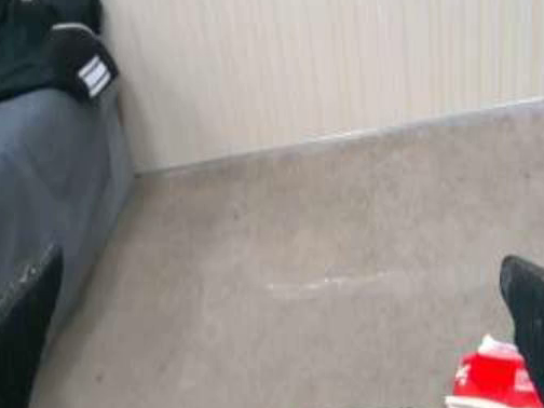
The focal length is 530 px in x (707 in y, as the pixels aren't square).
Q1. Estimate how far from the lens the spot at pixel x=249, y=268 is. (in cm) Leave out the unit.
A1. 94.5

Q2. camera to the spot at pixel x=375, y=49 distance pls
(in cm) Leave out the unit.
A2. 113.3

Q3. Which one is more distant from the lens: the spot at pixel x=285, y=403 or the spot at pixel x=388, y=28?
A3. spot at pixel x=388, y=28

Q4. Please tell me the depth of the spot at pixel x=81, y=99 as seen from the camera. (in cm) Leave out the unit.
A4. 100.1

